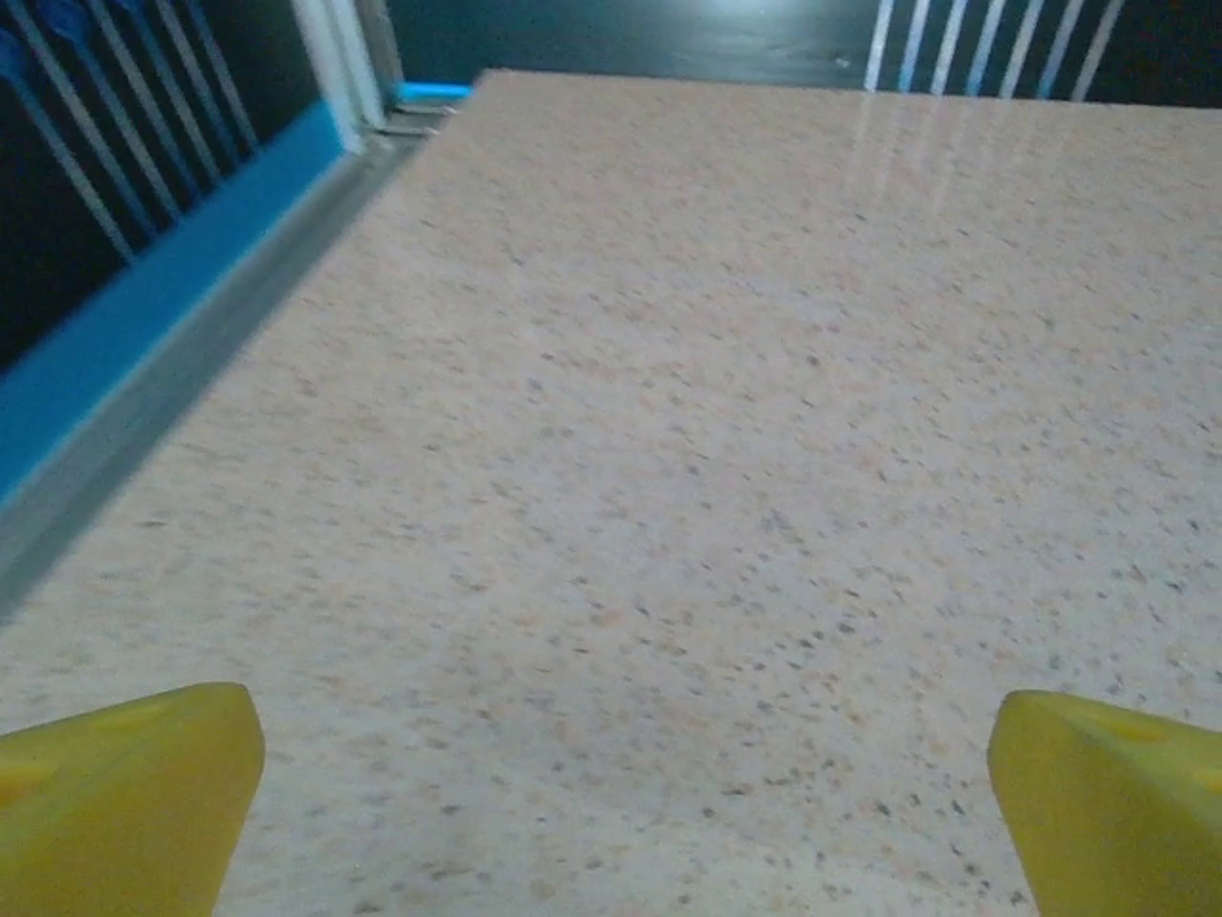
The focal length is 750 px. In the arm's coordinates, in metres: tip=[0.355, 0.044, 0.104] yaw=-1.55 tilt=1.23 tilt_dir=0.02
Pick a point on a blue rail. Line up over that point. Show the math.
Blue rail: at (119, 329)
Spot straight below the gripper: (629, 909)
Offset right in the image ≈ -0.242 m
Offset up in the image ≈ 0.244 m
Image right, in the arm's axes = (cos(yaw), sin(yaw)) = (cos(-1.55), sin(-1.55)) = (0.021, -1.000)
Image up, in the arm's axes = (-sin(yaw), cos(yaw)) = (1.000, 0.021)
Move = offset right · image right + offset up · image up = -0.242 · (0.021, -1.000) + 0.244 · (1.000, 0.021) = (0.239, 0.247) m
New position = tip + move = (0.355, 0.044) + (0.239, 0.247) = (0.594, 0.291) m
Distance to move = √(0.239² + 0.247²) = 0.344 m
Lined up already (within 0.02 m)? 0.344 ≥ 0.02, so no
